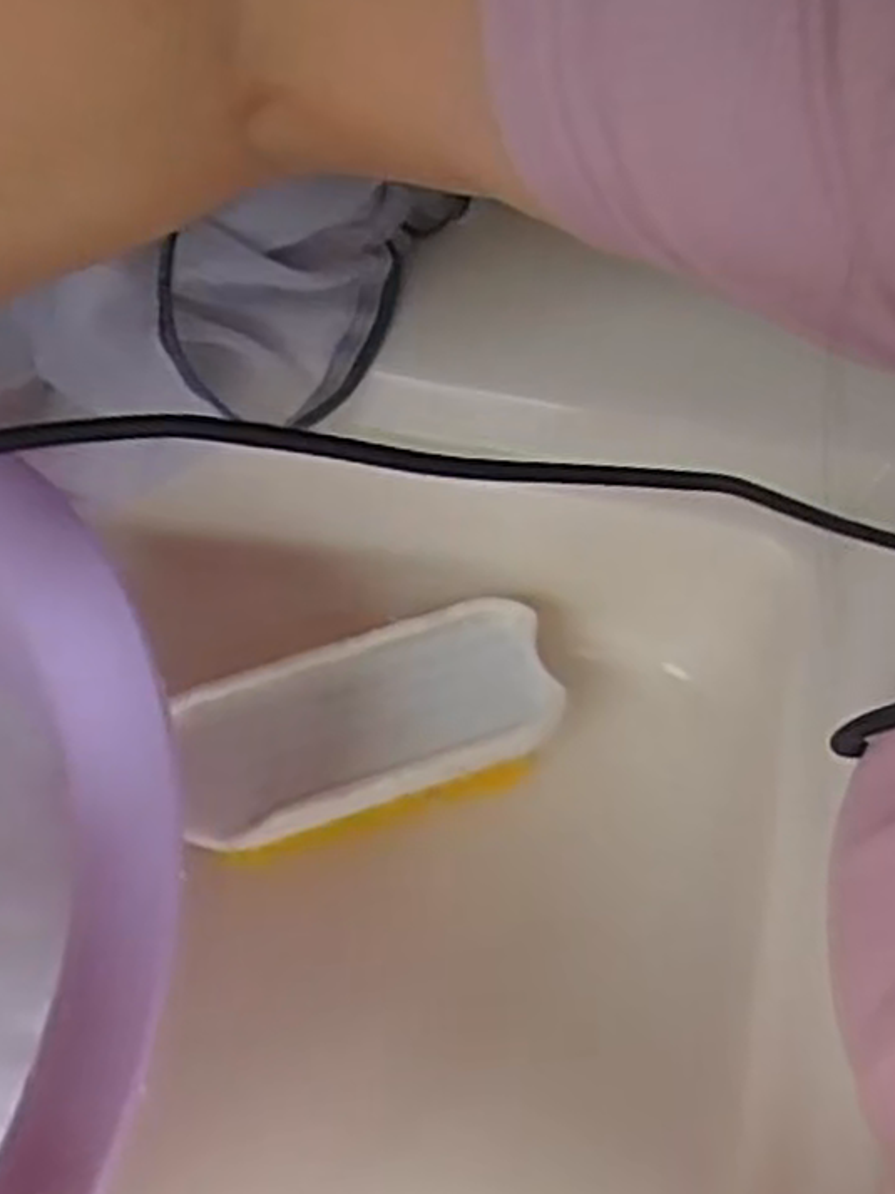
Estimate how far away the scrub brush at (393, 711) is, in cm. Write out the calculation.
Opposite edges: (183, 813), (563, 686)
Physical size parallel to the image plane ≈ 13.7 cm
Size in pixels = √((563 − 183)² + (813 − 686)²) = 401 px
Focal length ≈ 1250 px
Distance from the camera = focal length × physical size ÷ size in pixels = 1250 × 13.7 ÷ 401 = 42.7 cm
